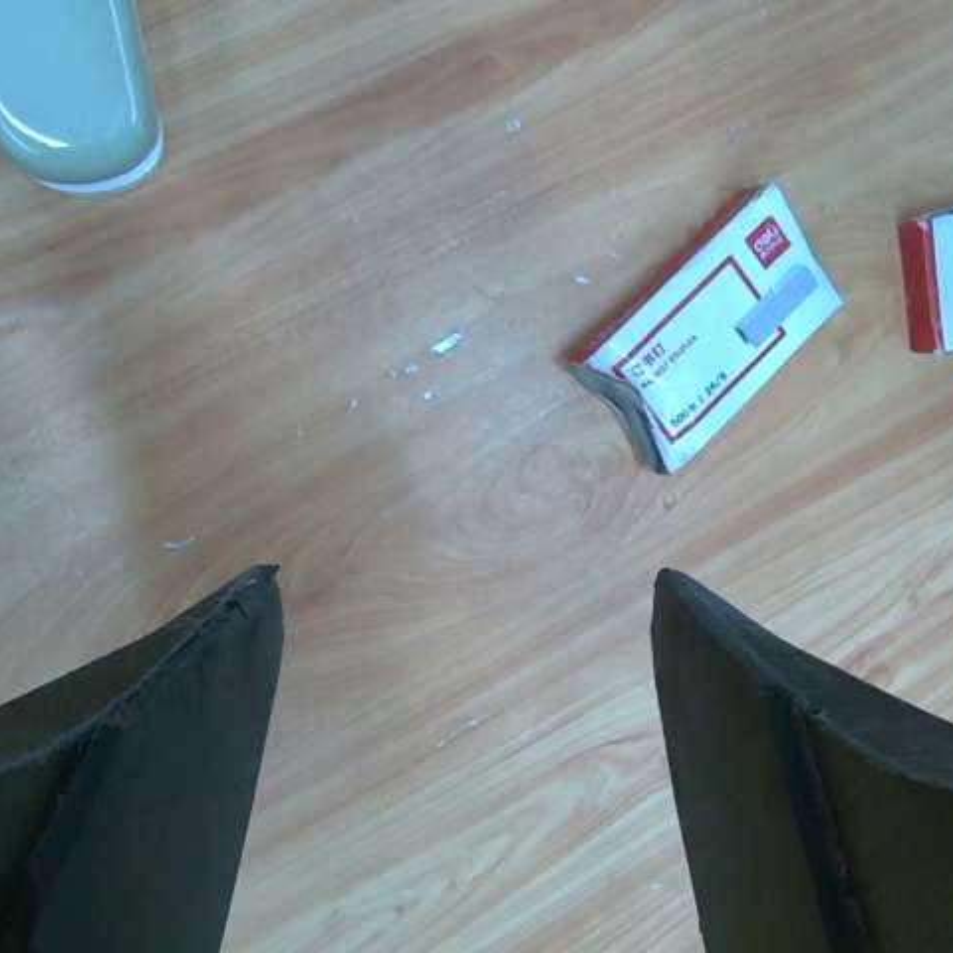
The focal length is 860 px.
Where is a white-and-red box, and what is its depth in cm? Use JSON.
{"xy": [687, 352], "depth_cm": 21.5}
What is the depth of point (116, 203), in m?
0.183
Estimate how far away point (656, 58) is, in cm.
21.2
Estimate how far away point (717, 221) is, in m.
0.223
